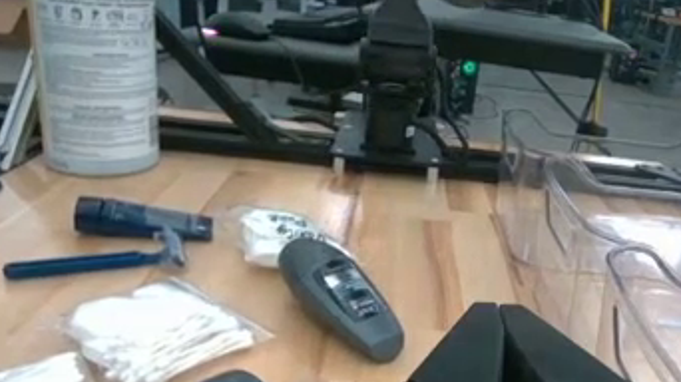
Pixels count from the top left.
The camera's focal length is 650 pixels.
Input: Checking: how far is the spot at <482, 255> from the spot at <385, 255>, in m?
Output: Around 0.088 m, point to point.
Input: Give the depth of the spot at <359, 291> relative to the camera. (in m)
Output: Depth: 0.420 m.
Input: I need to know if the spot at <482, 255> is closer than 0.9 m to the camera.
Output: yes
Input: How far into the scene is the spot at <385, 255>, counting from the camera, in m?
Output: That's 0.547 m.
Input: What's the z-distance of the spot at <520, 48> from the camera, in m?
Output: Somewhere near 1.053 m.
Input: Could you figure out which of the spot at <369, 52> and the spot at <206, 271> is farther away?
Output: The spot at <369, 52>, it's more distant.
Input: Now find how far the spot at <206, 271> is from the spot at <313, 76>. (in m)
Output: I'd say 0.684 m.
